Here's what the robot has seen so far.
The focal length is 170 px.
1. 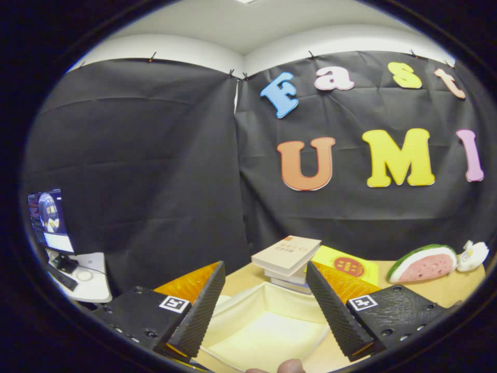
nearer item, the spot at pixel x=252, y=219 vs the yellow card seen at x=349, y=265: the yellow card seen at x=349, y=265
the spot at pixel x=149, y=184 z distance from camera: 78.6 centimeters
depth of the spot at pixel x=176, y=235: 84.8 centimeters
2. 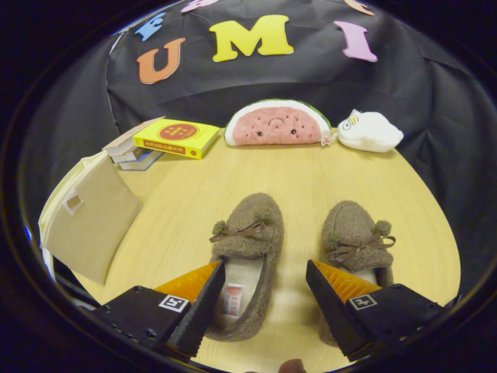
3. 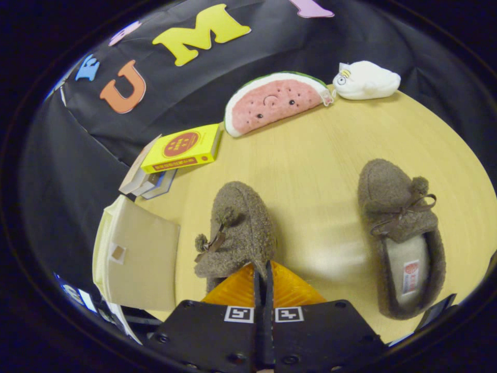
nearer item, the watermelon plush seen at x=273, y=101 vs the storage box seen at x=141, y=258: the storage box
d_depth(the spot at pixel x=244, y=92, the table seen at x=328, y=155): 8.3 centimeters
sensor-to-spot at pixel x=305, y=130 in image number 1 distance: 85.6 centimeters
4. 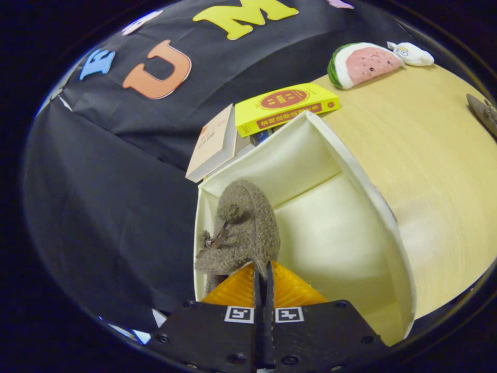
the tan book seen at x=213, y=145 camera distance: 44.5 centimeters
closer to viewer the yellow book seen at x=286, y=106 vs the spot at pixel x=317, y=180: the spot at pixel x=317, y=180
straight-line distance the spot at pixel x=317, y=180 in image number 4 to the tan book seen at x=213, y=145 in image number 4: 31.0 centimeters
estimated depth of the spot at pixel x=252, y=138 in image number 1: 104.7 centimeters
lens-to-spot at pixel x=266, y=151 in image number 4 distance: 19.6 centimeters
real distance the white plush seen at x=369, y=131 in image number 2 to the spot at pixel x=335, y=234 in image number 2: 37.7 centimeters
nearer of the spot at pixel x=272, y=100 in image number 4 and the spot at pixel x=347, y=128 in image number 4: the spot at pixel x=347, y=128 in image number 4
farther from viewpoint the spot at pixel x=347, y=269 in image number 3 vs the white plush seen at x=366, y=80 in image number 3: the white plush seen at x=366, y=80 in image number 3
